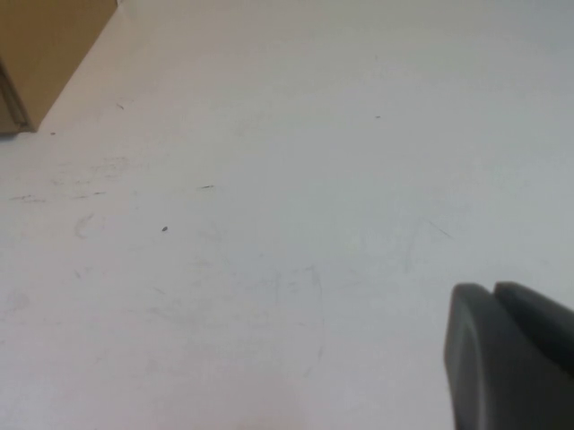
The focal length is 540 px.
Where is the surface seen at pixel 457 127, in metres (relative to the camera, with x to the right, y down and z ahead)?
(0.128, -0.067, 0.391)

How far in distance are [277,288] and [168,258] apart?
72mm

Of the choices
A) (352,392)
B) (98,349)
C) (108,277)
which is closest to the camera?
(352,392)

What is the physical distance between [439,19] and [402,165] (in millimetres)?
246

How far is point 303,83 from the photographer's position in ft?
1.538

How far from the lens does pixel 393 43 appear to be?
507mm

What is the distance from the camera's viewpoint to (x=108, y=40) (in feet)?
1.934

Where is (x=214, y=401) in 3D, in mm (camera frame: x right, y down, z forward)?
(-30, 83, 248)

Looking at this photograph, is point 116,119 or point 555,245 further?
point 116,119

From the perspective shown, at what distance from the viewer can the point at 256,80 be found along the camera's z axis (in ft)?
1.585

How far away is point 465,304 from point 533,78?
0.387 m

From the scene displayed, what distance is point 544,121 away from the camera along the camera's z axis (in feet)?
1.262

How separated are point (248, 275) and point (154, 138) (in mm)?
176

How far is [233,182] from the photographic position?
14.68 inches

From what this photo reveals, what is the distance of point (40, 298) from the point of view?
31.0 cm

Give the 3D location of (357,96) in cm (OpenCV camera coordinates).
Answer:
(6.3, -10.2, 44.2)

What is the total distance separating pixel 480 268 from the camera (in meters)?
0.290

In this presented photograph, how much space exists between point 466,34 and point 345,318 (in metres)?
0.347

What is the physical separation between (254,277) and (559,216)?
17.8 centimetres

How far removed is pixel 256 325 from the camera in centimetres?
27.8

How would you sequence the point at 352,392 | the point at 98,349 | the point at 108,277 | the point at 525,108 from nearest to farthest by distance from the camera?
the point at 352,392
the point at 98,349
the point at 108,277
the point at 525,108

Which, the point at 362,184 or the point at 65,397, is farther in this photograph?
the point at 362,184

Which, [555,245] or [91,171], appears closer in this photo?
[555,245]
